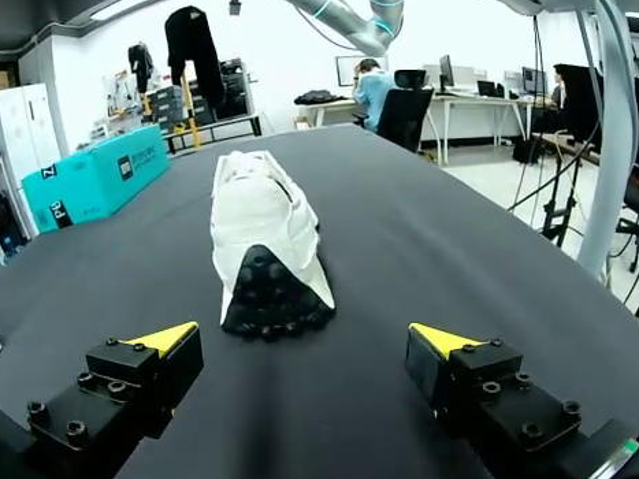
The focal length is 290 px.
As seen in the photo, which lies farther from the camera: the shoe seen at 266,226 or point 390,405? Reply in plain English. Looks like the shoe seen at 266,226.
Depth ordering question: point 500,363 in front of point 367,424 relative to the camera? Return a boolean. true
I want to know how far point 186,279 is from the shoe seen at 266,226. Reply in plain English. Estimated: 155 mm.
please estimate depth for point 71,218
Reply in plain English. Point 71,218 sits about 490 mm away.
